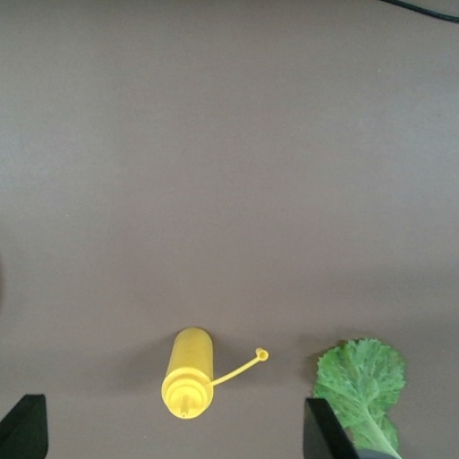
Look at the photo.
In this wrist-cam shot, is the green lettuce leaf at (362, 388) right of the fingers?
yep
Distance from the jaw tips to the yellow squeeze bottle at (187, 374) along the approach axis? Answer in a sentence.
Ignoring sideways offset, the yellow squeeze bottle at (187, 374) is ahead of the fingertips along the gripper's axis by 22.7 centimeters.
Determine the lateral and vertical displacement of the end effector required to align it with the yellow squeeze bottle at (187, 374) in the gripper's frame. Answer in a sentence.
The gripper should go 0.6 centimeters to the left and 8.2 centimeters down.
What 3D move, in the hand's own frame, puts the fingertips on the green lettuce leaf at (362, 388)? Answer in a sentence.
Move 19.8 centimeters to the right, 14.8 centimeters down and 34.1 centimeters forward.
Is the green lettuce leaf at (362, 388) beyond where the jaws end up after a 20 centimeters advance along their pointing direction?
yep
